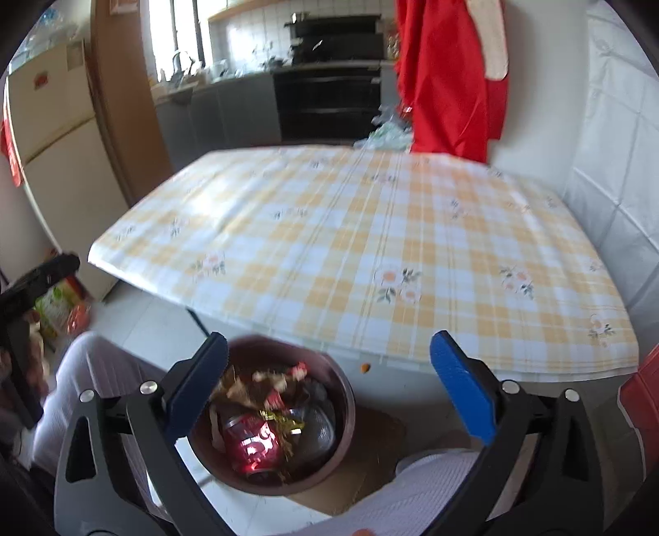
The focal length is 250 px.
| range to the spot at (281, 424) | 32 centimeters |
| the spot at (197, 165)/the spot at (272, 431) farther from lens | the spot at (197, 165) |
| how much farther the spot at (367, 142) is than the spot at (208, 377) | 120 centimeters |
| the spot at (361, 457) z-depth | 46 centimeters |
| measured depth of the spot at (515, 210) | 43 centimeters |
